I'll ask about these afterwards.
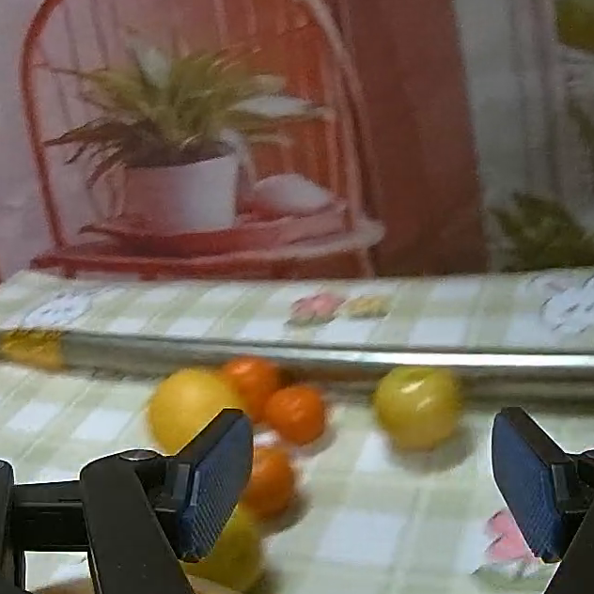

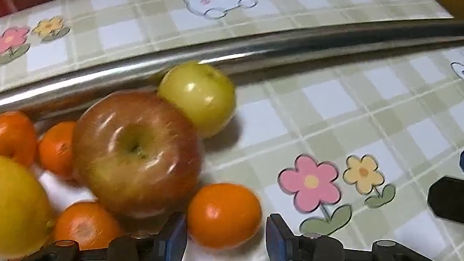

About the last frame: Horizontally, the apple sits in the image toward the left.
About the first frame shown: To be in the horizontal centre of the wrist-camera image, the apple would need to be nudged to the left.
